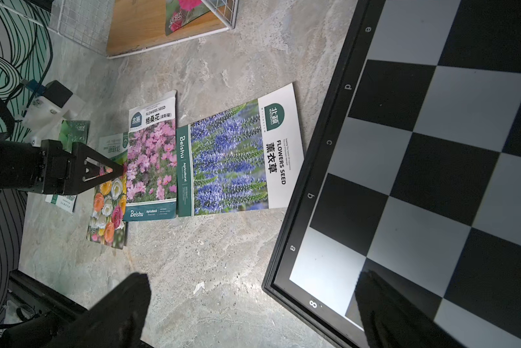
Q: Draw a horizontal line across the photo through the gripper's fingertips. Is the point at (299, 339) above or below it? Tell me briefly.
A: The point at (299, 339) appears below the gripper's fingertips in the photo.
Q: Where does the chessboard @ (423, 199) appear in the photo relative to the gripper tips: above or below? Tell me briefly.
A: In the photo, the chessboard @ (423, 199) is above the gripper tips.
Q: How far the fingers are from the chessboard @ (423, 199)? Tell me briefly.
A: The chessboard @ (423, 199) is 113 mm away.
